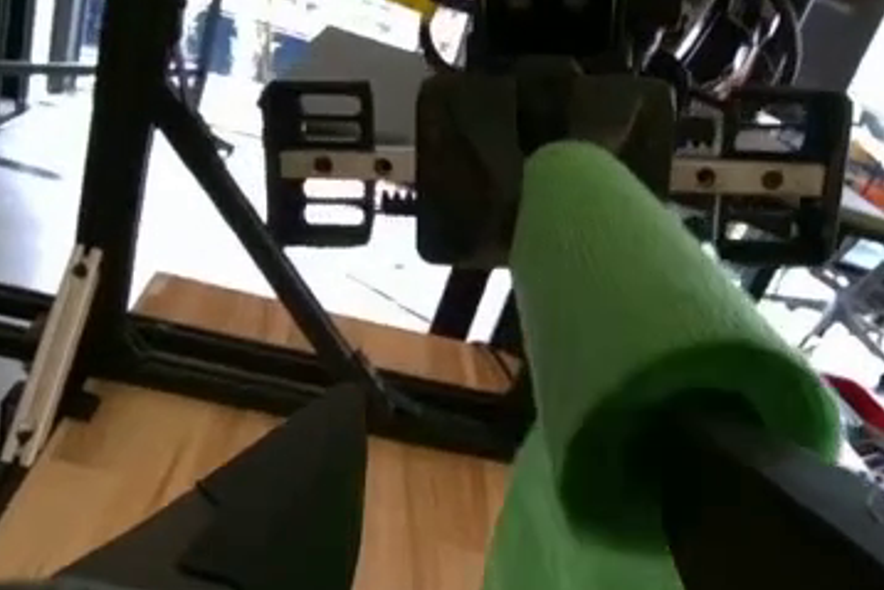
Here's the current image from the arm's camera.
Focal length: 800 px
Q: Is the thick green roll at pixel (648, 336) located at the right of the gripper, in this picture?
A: yes
